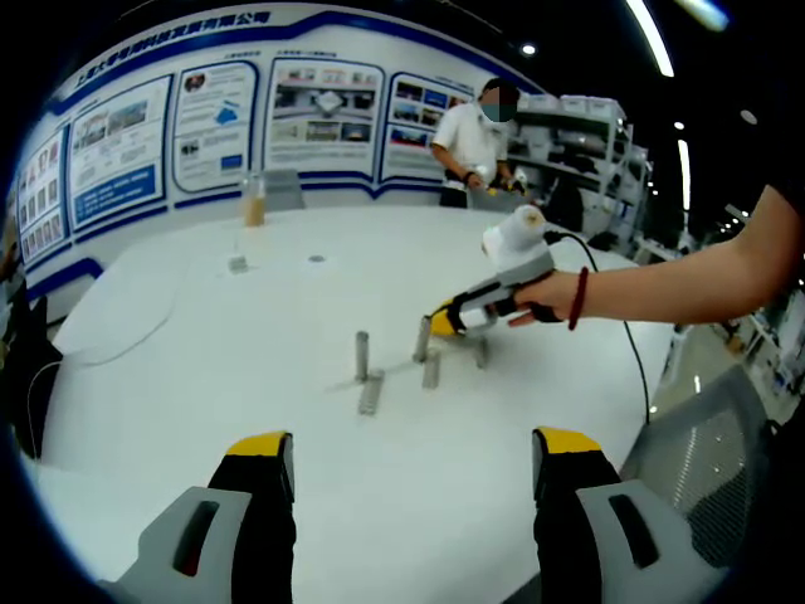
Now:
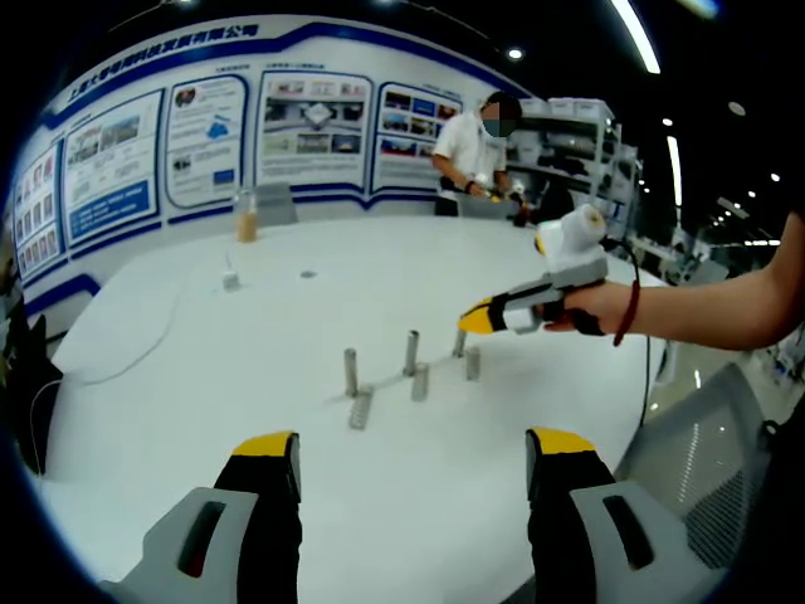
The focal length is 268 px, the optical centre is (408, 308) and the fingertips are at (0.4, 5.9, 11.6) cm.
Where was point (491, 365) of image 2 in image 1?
[500, 353]
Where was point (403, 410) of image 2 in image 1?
[412, 397]
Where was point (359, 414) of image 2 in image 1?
[369, 400]
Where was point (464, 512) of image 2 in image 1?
[470, 505]
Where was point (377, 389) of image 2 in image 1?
[388, 374]
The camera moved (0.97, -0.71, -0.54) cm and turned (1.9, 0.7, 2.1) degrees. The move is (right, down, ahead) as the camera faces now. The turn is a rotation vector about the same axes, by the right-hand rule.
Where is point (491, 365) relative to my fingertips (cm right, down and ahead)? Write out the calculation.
Match in image 1: (500, 353)
Lens distortion: small
With the camera's turn undone = (500, 353) rotated by (-1.9, -0.7, -2.1) degrees = (499, 359)
Disparity in x = 499 - 491 = 8 px, too small to triangulate
Depth by eye: about 33.6 cm
Right of the camera: about 10.9 cm
Down from the camera: about 7.5 cm
From the fingertips = (right, down, depth) - fingertips = (10.9, 7.5, 33.6) - (0.4, 5.9, 11.6) = (10.5, 1.6, 22.0) cm
Is that point where the fingertips would close? no
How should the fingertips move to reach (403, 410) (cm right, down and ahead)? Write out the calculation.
Match in image 1: (412, 397)
Lens distortion: small
With the camera's turn undone = (412, 397) rotated by (-1.9, -0.7, -2.1) degrees = (412, 407)
Disparity in x = 412 - 403 = 9 px, too small to triangulate
Depth by eye: about 26.1 cm
Right of the camera: about -0.6 cm
Down from the camera: about 10.5 cm
From the fingertips = (right, down, depth) - fingertips = (-0.6, 10.5, 26.1) - (0.4, 5.9, 11.6) = (-1.0, 4.6, 14.5) cm
Is that point where the fingertips would close? no
